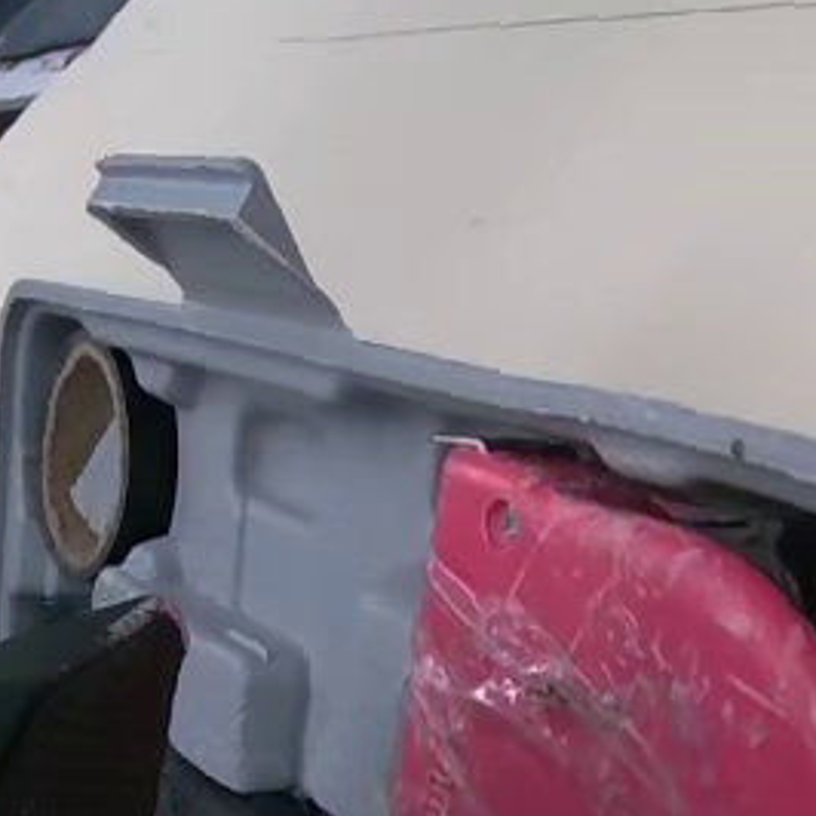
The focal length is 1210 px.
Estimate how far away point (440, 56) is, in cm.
37.8
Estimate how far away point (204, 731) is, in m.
0.159
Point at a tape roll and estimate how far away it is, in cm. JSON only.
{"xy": [108, 467], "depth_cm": 19.2}
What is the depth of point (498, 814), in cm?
10.4
